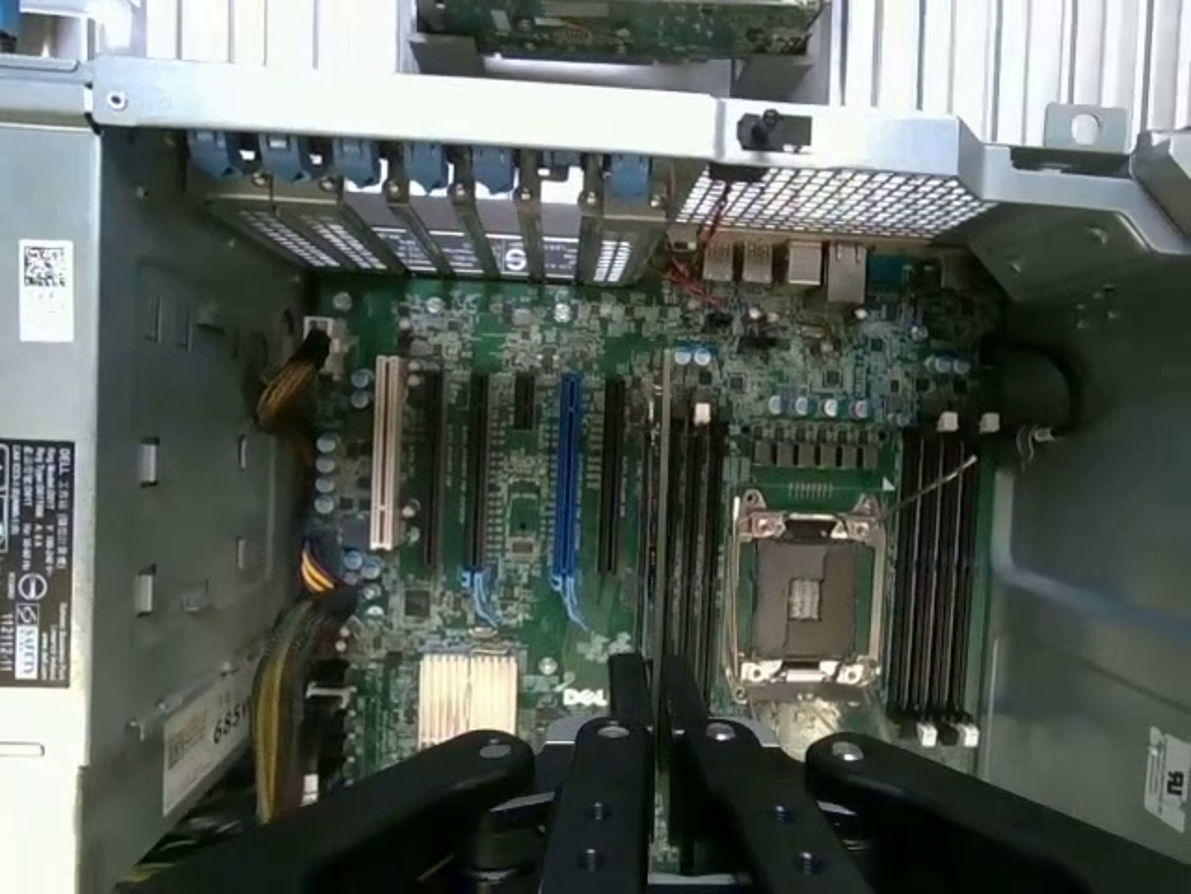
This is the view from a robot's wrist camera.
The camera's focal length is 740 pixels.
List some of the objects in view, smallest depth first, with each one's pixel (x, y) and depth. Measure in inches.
1. black yellow cable bundle: [291, 650]; 10.1 in
2. black yellow cable bundle: [278, 410]; 10.6 in
3. metal computer case: [1087, 652]; 11.4 in
4. black yellow cable bundle: [317, 580]; 11.8 in
5. green circuit board: [810, 399]; 13.6 in

